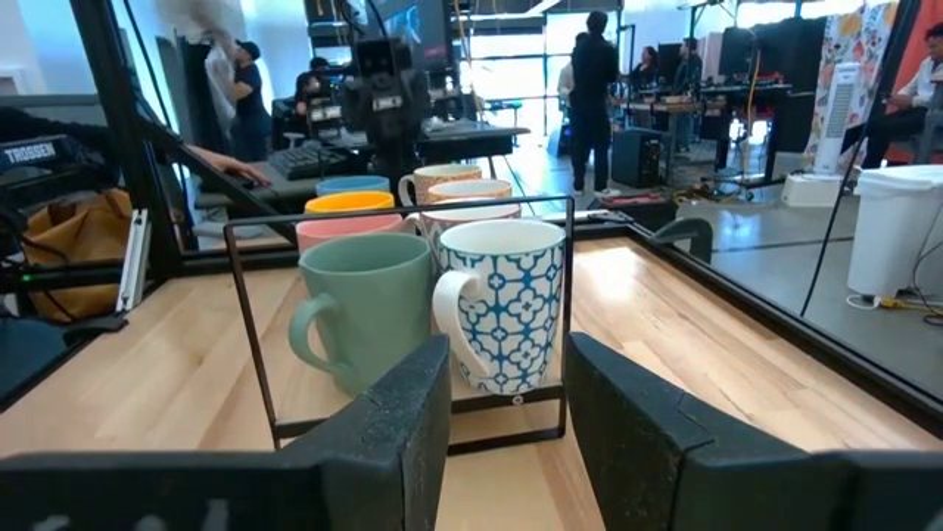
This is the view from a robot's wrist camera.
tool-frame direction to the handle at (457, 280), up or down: down
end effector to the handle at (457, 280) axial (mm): 168
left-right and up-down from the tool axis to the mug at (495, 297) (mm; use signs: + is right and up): [8, -67]
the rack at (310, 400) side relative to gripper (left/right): left
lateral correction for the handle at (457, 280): left
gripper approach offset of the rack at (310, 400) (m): 0.18
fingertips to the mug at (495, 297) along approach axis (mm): 179
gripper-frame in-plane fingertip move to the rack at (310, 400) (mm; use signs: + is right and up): [-117, -143]
